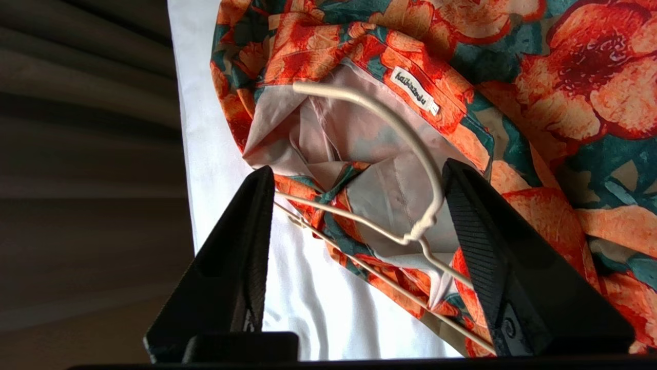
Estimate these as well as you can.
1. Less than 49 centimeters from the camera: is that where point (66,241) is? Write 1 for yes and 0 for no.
0
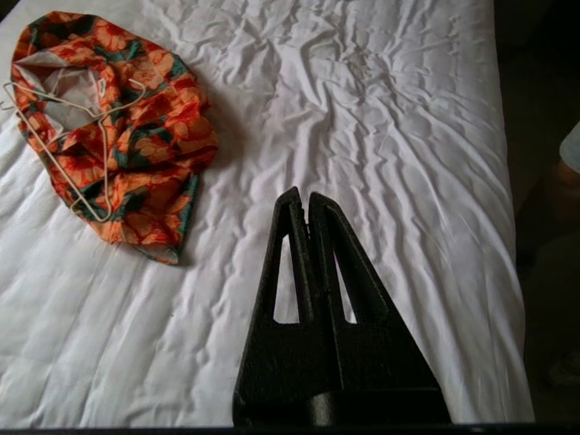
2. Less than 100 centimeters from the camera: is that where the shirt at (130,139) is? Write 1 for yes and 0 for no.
1
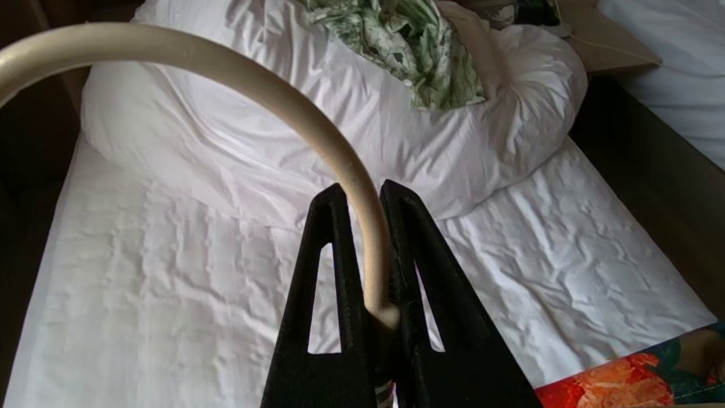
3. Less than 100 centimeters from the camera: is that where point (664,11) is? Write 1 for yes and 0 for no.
0
